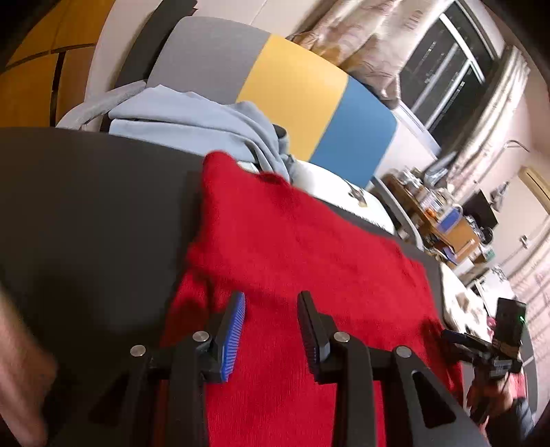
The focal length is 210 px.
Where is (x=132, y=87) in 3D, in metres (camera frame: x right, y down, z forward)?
(-0.478, -0.529, 0.472)

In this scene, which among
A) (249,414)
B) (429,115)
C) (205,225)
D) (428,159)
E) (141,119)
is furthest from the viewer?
(428,159)

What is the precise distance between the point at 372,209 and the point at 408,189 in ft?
2.390

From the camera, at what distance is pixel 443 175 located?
3.895ft

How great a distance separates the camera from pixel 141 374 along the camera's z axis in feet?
0.172

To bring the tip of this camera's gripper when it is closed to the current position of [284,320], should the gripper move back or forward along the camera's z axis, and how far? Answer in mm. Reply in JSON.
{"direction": "forward", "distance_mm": 30}

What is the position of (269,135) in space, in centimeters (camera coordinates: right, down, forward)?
(-0.4, -34.0, 63.7)

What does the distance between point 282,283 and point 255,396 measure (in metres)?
0.097

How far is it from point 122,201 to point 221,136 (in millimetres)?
396

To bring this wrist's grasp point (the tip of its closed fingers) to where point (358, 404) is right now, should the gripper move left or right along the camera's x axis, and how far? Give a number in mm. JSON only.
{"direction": "right", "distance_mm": 25}

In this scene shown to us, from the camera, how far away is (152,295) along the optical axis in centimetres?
15.0

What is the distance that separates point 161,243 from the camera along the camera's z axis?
18.6 centimetres

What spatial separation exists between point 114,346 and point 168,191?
0.187 meters

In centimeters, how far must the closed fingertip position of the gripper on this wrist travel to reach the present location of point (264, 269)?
5.0

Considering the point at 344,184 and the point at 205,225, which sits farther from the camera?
the point at 344,184

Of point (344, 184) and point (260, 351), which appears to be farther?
point (344, 184)

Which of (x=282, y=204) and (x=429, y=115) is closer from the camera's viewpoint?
(x=282, y=204)

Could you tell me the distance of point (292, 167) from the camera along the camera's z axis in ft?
2.489

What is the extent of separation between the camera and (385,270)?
277 millimetres

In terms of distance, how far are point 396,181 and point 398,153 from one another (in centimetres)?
20.2

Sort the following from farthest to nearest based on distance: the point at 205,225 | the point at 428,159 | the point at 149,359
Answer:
1. the point at 428,159
2. the point at 205,225
3. the point at 149,359

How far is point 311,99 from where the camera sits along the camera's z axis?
2.297 ft

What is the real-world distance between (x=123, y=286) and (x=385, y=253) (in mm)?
356

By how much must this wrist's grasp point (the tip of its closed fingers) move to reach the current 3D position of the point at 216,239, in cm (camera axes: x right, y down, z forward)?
(-4.4, -3.5, 3.7)

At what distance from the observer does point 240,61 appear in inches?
22.32

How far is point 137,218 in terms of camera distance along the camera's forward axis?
0.620 feet

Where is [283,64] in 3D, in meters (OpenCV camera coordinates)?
(0.051, -0.668, 0.601)
